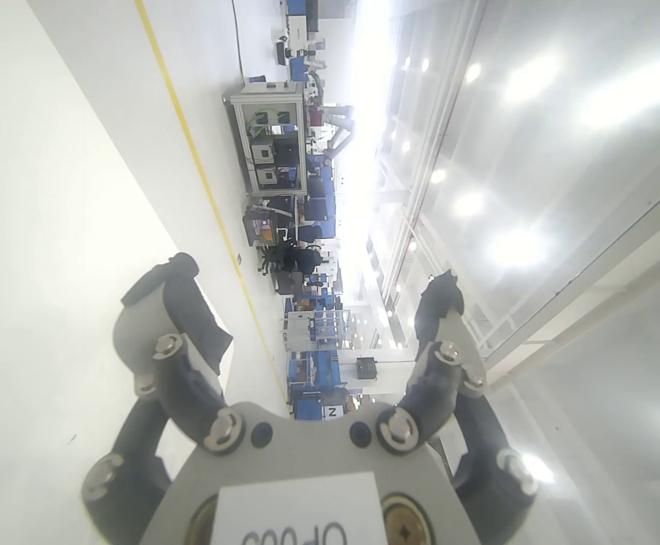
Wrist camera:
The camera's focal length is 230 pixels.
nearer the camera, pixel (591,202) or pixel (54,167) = pixel (54,167)
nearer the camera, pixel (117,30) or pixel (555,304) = pixel (117,30)
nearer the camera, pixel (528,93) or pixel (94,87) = pixel (94,87)
